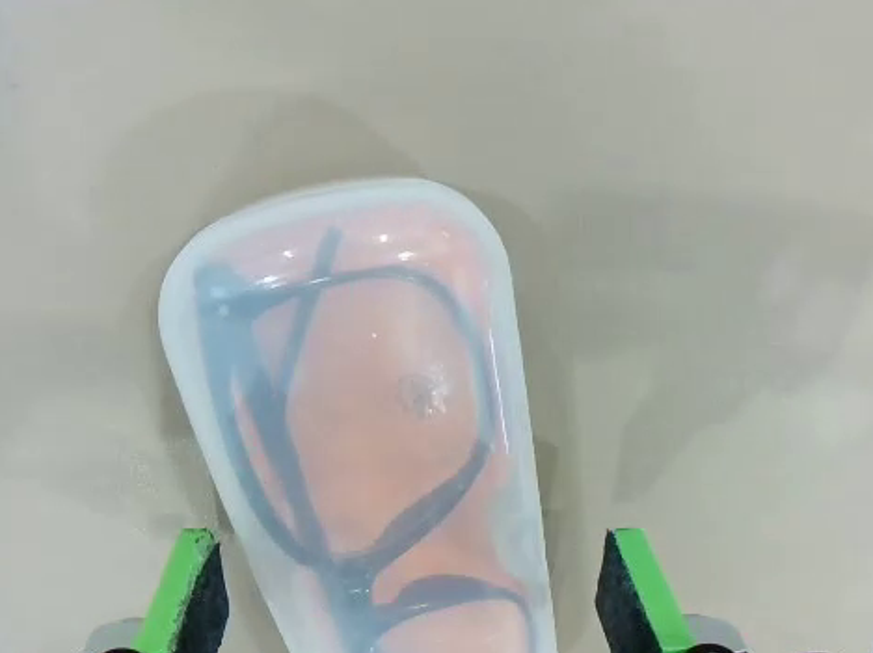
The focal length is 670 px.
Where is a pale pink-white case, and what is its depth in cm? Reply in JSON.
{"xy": [356, 458], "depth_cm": 12.5}
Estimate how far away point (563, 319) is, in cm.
14.3
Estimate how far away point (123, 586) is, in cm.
15.8
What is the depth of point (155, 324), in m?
0.131
